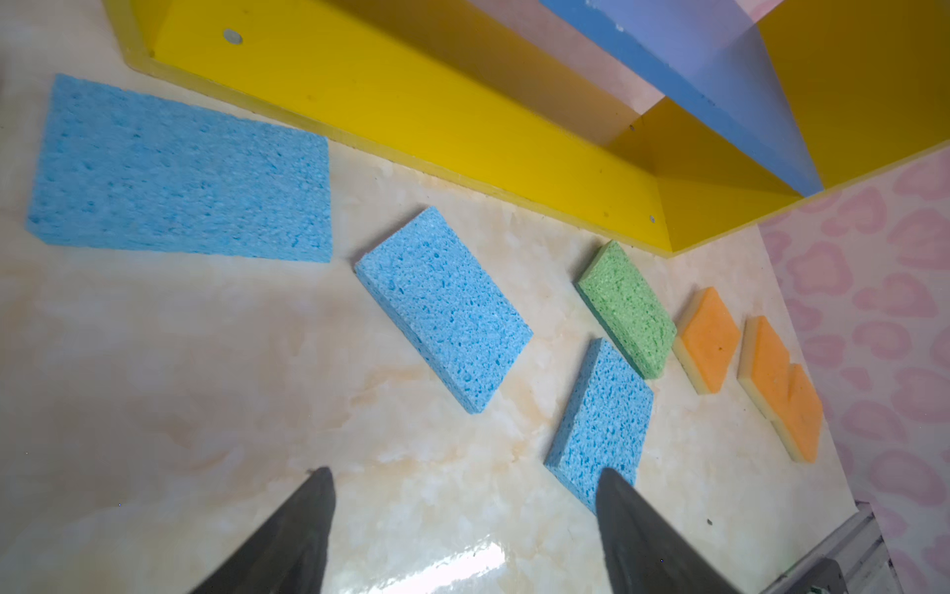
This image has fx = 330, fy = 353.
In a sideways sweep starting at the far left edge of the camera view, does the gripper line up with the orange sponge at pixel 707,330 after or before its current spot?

After

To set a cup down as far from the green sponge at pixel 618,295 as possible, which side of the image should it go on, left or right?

Left

